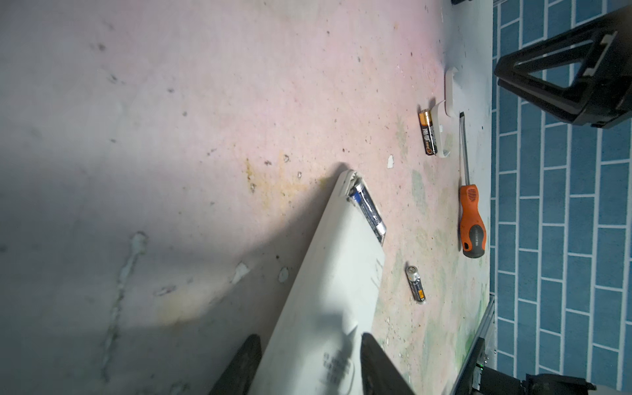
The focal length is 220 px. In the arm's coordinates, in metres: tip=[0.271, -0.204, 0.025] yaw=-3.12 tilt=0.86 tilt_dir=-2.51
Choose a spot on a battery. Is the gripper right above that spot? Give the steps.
Battery: at (413, 276)
Spot straight below the gripper: (305, 344)
Offset right in the picture: about 0.149 m
Offset up in the picture: about -0.004 m
Picture right, in the arm's axes = (cos(yaw), sin(yaw)) = (cos(-3.12), sin(-3.12)) = (-1.000, -0.022)
Picture up, in the arm's axes = (-sin(yaw), cos(yaw)) = (0.022, -1.000)
Move = offset right * picture right + offset up * picture up = 0.149 * (-1.000, -0.022) + (-0.004) * (0.022, -1.000) = (-0.149, 0.001) m
New position = tip + move = (0.271, -0.204) + (-0.149, 0.001) = (0.122, -0.203) m
Distance to move = sqrt((-0.149)^2 + 0.001^2) = 0.149 m
Lined up (within 0.02 m)? 0.149 >= 0.02, so no
